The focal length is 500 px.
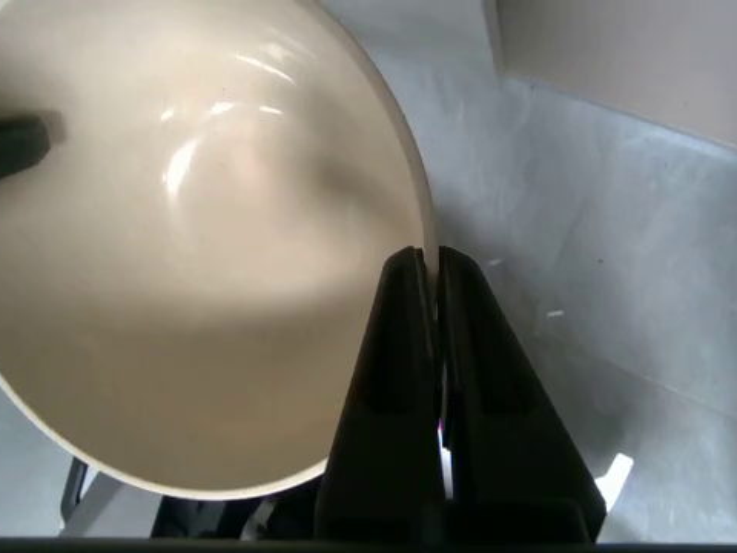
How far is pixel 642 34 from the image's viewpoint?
428 mm

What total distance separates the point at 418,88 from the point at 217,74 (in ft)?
1.566

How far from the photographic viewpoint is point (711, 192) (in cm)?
52.4

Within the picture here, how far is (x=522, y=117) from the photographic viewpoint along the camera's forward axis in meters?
0.578

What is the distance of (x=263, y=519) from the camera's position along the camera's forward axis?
512mm

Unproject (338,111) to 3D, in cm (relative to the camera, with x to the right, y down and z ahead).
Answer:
(-1.0, -5.4, 16.3)

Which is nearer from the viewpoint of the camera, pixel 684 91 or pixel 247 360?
pixel 247 360

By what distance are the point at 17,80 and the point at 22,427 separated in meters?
0.727

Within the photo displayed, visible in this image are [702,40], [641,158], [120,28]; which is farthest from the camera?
[641,158]

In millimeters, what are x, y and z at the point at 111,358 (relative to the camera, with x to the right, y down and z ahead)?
(-97, 31, 194)

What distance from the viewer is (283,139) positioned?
18.6cm

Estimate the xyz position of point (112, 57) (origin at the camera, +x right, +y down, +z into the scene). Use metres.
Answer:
(-0.087, -0.075, 0.175)

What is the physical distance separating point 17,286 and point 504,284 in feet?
1.690

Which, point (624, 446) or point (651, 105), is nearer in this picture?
point (651, 105)

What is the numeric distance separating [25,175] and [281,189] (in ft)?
0.300

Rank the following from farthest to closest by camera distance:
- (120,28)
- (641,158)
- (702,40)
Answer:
(641,158)
(702,40)
(120,28)

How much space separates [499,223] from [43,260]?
49.8 cm

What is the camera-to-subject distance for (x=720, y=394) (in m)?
0.539

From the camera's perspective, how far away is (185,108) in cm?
19.0

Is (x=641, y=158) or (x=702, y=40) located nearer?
(x=702, y=40)

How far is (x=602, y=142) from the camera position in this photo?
0.554 metres

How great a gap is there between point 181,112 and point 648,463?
2.021 feet

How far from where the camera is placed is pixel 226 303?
20.6cm
